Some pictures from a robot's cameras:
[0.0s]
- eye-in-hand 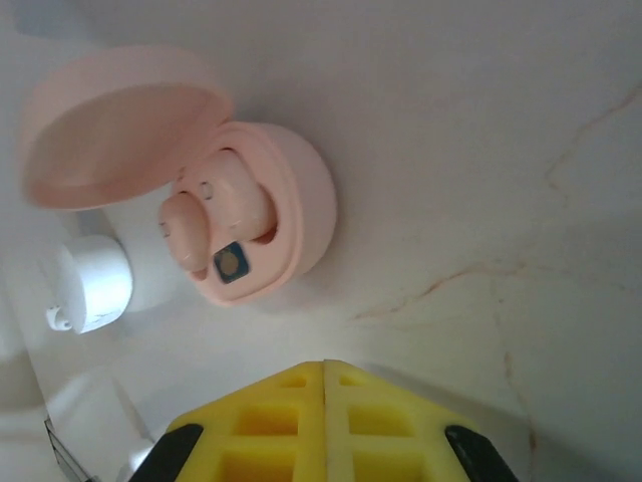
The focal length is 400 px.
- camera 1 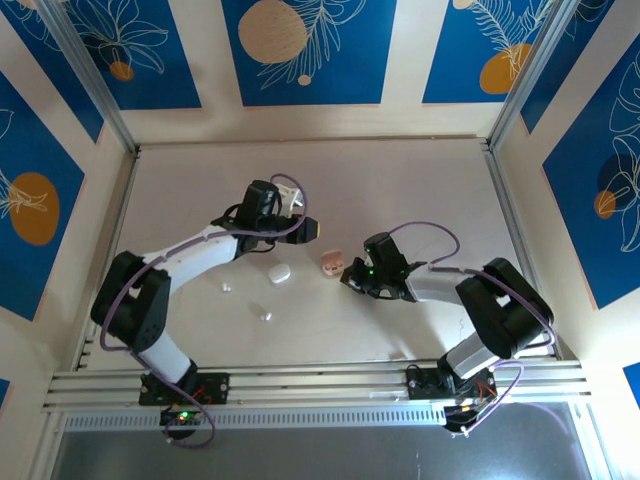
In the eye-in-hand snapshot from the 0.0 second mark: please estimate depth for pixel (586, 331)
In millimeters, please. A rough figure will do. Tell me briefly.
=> The z-distance from the camera to pixel (586, 331) is 64 millimeters.
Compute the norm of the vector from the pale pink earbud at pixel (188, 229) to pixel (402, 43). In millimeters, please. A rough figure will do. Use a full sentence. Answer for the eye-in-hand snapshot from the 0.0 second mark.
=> The segment joining the pale pink earbud at pixel (188, 229) and pixel (402, 43) has a length of 67 millimeters.
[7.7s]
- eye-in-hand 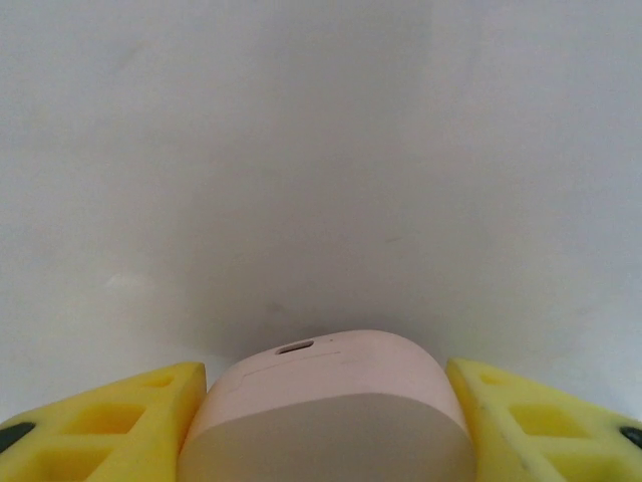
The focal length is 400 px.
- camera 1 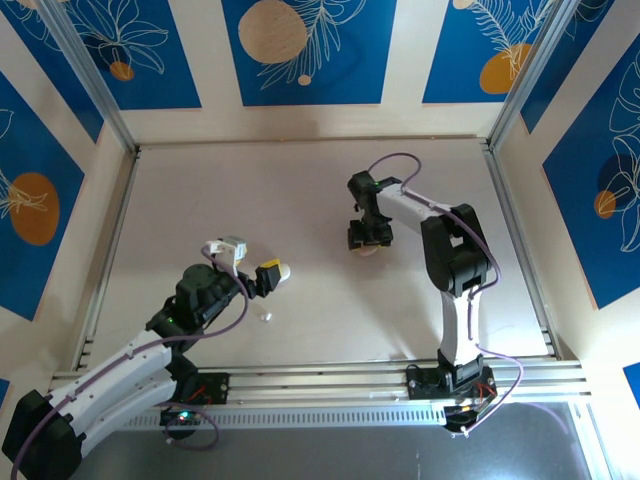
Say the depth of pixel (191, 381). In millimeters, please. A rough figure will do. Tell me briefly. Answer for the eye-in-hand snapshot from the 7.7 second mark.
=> The range from the camera to pixel (191, 381) is 84 millimeters.
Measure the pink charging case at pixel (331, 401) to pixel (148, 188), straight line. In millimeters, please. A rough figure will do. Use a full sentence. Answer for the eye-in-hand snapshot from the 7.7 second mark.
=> Taking depth into account, the pink charging case at pixel (331, 401) and pixel (148, 188) are 57 millimeters apart.
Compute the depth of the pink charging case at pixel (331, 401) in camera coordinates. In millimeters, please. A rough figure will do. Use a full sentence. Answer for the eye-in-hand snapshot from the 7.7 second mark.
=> The photo places the pink charging case at pixel (331, 401) at a depth of 68 millimeters.
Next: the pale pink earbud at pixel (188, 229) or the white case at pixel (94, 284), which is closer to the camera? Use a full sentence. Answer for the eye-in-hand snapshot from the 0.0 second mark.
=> Between the pale pink earbud at pixel (188, 229) and the white case at pixel (94, 284), the lens is nearest to the pale pink earbud.
